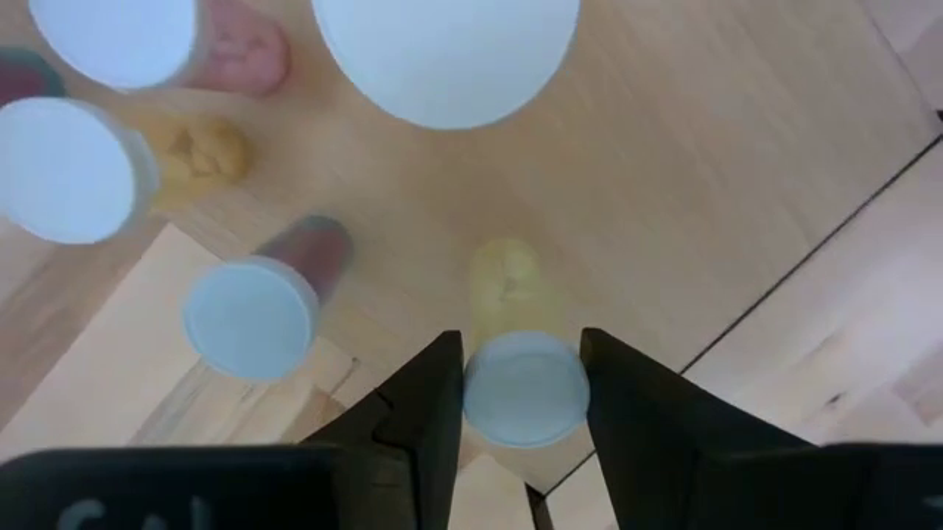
1. how far from the large white cap seen at 450,59 are the gripper tips right now
A: 14 cm
B: 6 cm
B
